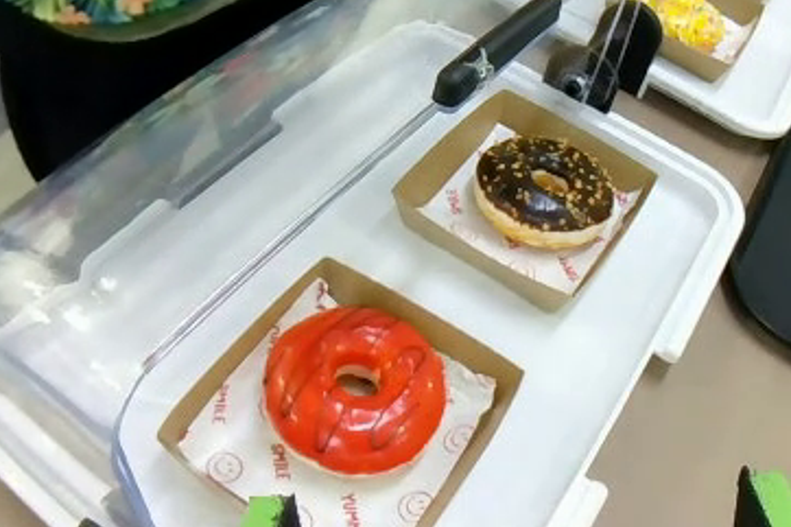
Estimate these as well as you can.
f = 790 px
**How wide does the hand have to open to take the red-glazed donut at (355, 436)? [mm]**
Around 91 millimetres.

